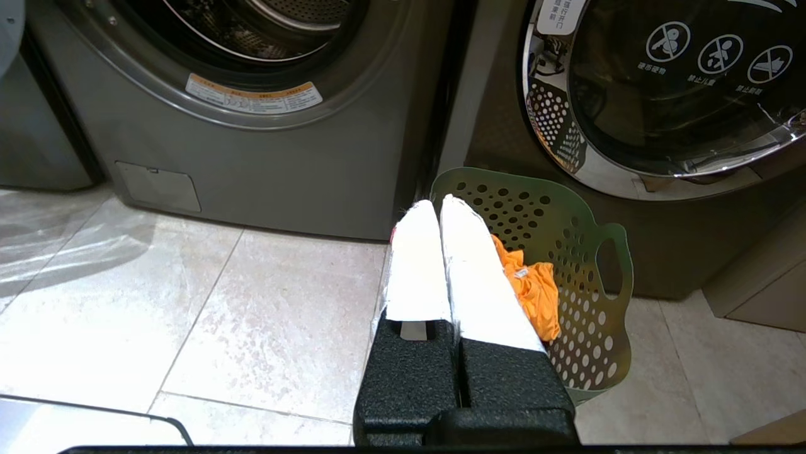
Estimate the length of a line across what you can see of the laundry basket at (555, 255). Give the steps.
Real span ≈ 36.3 cm
Endpoints: (496, 172), (630, 359)
Span in pixels = √((630 − 496)² + (359 − 172)²) = 230 px
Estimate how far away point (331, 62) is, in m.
0.69
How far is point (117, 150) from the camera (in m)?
0.81
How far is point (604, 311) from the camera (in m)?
0.59
